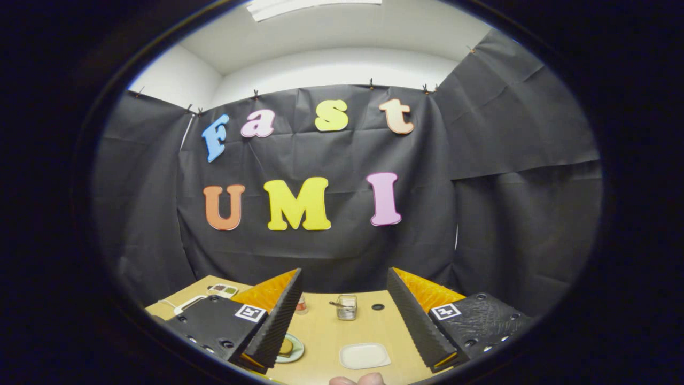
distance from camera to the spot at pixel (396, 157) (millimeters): 890
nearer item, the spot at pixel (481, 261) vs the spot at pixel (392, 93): spot at pixel (481, 261)
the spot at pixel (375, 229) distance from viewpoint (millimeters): 875
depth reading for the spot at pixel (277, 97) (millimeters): 906
